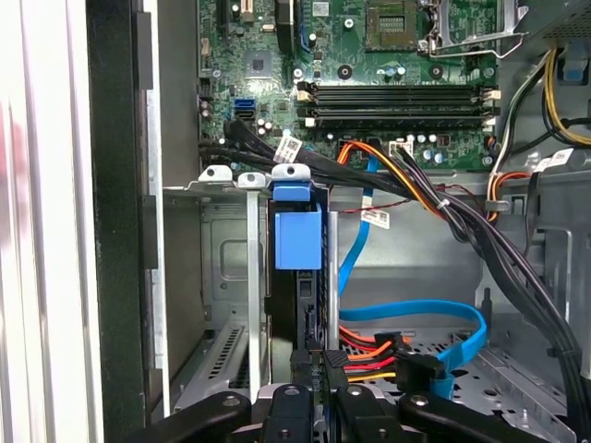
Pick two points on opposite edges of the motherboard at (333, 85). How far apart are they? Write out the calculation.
True size: about 24.3 cm
Edge pixels: (199, 85), (495, 85)
Apparent size = 495 - 199 = 296 px
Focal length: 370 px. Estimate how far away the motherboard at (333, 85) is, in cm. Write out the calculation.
Distance = focal length * true size / apparent size = 370 * 24.3 / 296 = 30.4 cm
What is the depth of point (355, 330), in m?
0.330
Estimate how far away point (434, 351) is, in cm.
30.2
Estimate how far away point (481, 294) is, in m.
0.269
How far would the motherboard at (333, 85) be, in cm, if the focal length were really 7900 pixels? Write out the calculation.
Distance = focal length * true size / apparent size = 7900 * 24.3 / 296 = 648.5 cm
